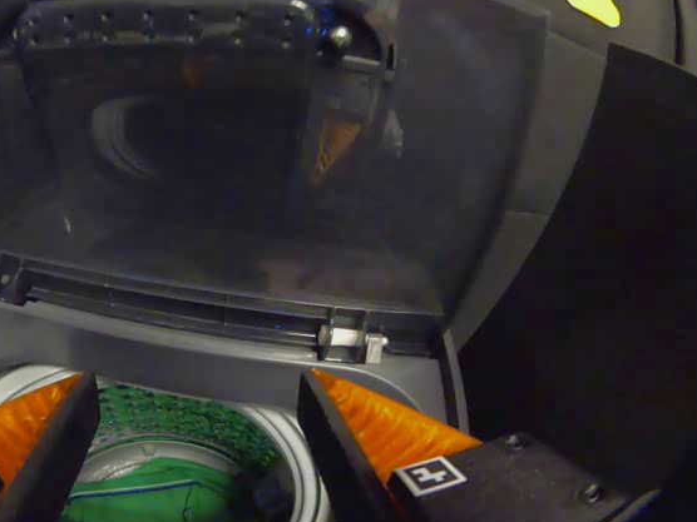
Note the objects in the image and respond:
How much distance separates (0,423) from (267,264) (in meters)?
0.17

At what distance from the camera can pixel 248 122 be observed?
177 millimetres

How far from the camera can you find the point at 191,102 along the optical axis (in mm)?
164

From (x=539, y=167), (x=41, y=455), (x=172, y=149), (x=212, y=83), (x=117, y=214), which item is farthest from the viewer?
(x=539, y=167)

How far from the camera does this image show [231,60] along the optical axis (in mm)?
151

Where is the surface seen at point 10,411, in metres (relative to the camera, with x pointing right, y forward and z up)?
(-0.096, 0.087, -0.059)

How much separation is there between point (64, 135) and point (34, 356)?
0.18m

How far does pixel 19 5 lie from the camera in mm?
109

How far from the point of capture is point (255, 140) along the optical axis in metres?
0.18

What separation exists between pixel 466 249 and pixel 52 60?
255mm

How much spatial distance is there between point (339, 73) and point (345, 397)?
15.1cm

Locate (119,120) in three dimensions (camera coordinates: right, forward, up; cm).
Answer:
(-10.6, 16.3, 7.8)

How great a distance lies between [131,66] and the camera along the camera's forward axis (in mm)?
144

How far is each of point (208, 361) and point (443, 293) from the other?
0.15 metres

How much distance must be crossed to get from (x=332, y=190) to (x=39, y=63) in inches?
6.60

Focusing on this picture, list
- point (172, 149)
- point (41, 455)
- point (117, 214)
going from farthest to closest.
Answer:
point (117, 214) → point (172, 149) → point (41, 455)

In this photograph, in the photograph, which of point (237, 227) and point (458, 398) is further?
point (458, 398)

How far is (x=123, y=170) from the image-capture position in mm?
183

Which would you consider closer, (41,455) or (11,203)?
(41,455)

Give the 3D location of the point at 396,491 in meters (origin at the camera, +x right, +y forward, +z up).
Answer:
(0.017, 0.083, -0.062)

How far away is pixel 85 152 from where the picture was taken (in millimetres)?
171

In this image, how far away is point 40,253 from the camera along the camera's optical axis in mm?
210

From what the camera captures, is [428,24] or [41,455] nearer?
[41,455]
